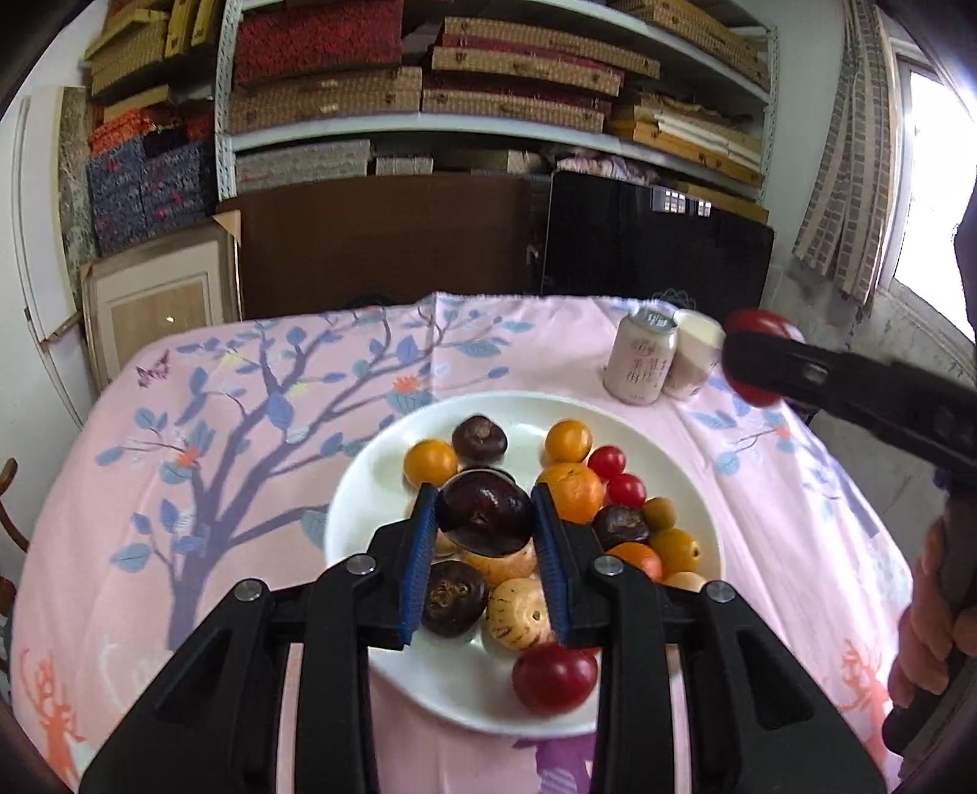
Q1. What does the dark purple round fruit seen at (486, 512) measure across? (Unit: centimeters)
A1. 3.1 centimeters

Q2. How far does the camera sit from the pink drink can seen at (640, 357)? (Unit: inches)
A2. 13.5 inches

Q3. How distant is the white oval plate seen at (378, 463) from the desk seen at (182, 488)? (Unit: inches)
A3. 7.2 inches

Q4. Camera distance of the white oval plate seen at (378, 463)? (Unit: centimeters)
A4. 25.2 centimeters

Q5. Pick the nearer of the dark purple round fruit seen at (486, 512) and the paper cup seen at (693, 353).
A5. The dark purple round fruit

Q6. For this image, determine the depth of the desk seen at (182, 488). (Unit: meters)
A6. 0.235 meters

